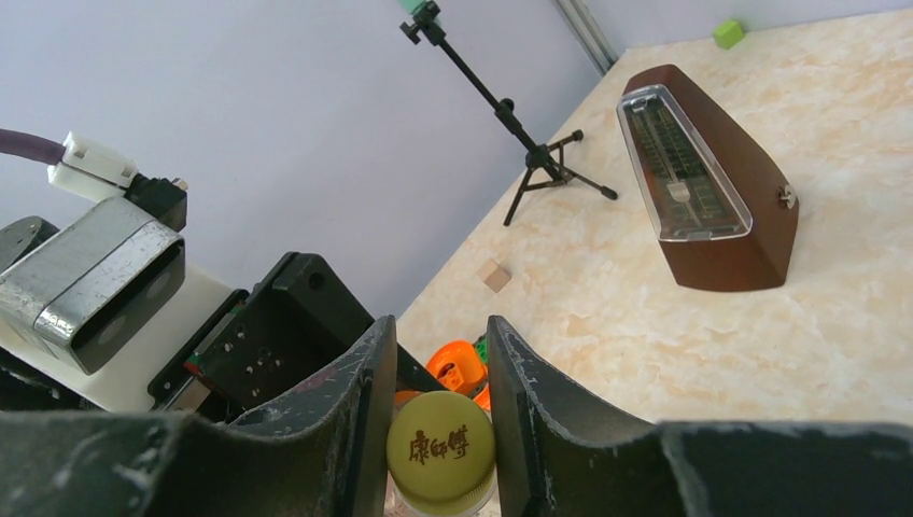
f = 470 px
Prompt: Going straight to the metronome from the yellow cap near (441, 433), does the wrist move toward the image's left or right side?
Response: right

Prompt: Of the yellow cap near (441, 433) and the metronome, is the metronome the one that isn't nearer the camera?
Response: yes

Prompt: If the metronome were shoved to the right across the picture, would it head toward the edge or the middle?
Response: the edge

